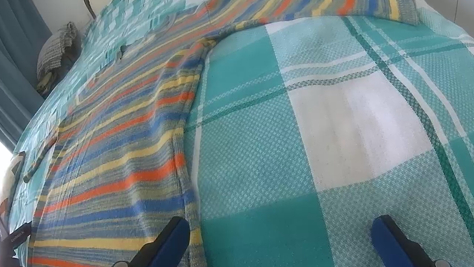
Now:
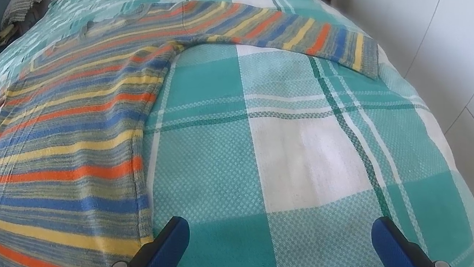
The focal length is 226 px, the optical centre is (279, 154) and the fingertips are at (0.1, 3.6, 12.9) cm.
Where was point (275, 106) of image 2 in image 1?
[314, 74]
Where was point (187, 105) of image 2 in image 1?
[224, 94]
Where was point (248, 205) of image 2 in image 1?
[296, 184]
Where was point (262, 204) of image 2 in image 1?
[311, 182]
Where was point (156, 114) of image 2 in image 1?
[196, 110]
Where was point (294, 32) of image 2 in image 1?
out of view
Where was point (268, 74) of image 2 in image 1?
[300, 43]
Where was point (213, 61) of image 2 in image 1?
[244, 46]
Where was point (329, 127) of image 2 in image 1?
[376, 84]
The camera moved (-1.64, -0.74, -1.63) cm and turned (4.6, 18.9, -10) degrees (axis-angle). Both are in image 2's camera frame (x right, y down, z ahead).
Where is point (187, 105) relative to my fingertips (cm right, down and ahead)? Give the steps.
In image 1: (224, 94)
Lens distortion: too large to triangulate
Estimated depth ≈ 18.0 cm
Right of the camera ≈ -8.0 cm
Down from the camera ≈ -4.3 cm
From the fingertips = (right, down, depth) - fingertips = (-8.0, -4.3, 18.0) - (0.1, 3.6, 12.9) = (-8.1, -7.9, 5.1) cm
Between the fingers? no
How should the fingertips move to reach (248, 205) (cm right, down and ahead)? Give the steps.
In image 1: (296, 184)
Lens distortion: small
With the camera's turn undone = (296, 184) rotated by (-4.6, -18.9, 10) degrees = (213, 200)
Disparity in x = 213 - 248 = -35 px
Pixels from centre = 213 - 279 = -66 px
Depth = (focal length × move right - pixels from centre × move ahead) / disparity = (226 × (-1.64) - (-66) × (-1.63)) / (-35) = (-370.64 - 107.58) / (-35) = -478.22 / (-35) = 13.7 cm
Right of the camera = (x - centre x) × depth / focal length = (248 - 279) × 13.7 / 226 = -1.9 cm
Down from the camera = (y - centre y) × depth / focal length = (205 - 154) × 13.7 / 226 = 3.1 cm
From the fingertips = (right, down, depth) - fingertips = (-1.9, 3.1, 13.7) - (0.1, 3.6, 12.9) = (-2.0, -0.5, 0.8) cm
Between the fingers? maybe
